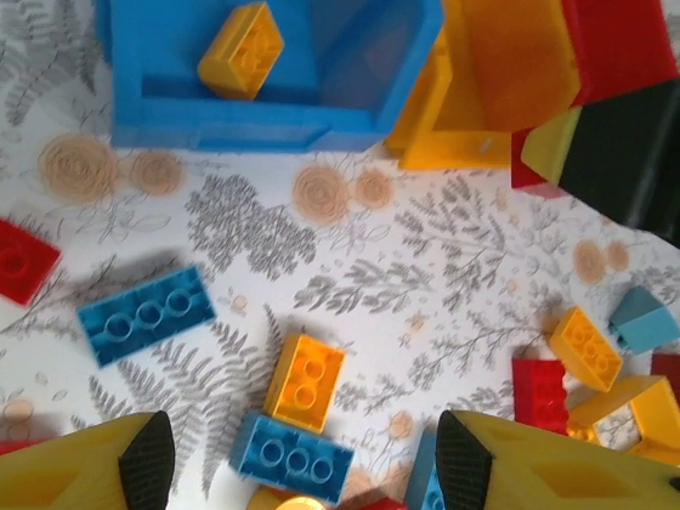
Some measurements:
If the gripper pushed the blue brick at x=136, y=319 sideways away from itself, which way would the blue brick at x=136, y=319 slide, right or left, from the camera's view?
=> Left.
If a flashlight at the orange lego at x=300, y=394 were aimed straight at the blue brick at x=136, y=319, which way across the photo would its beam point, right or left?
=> Left.
